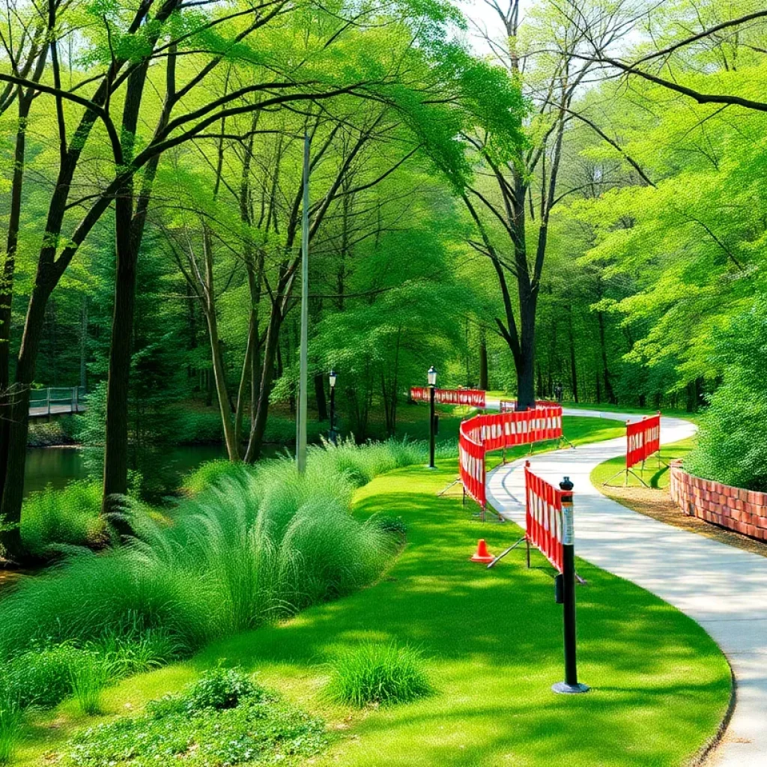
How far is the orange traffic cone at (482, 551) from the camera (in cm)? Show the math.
Edges: (482, 538), (482, 563)
Actual size ≈ 31.8 cm
Apparent size = 563 − 538 = 25 px
Focal length ≈ 770 px
Distance from the camera = focal length × actual size / apparent size = 770 × 31.8 / 25 = 979.4 cm
